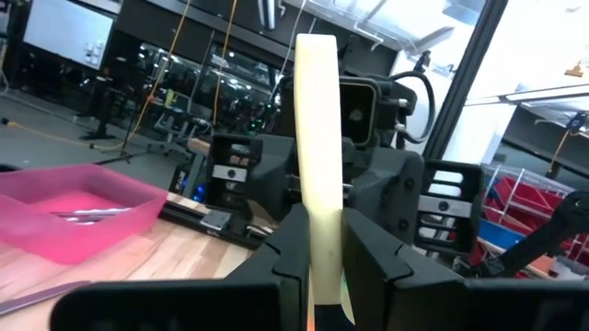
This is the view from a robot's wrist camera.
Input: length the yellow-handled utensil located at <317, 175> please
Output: It's about 88 mm long.
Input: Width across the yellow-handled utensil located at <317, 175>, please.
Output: 15 mm
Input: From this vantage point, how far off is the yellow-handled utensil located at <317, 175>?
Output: 101 mm, roughly.
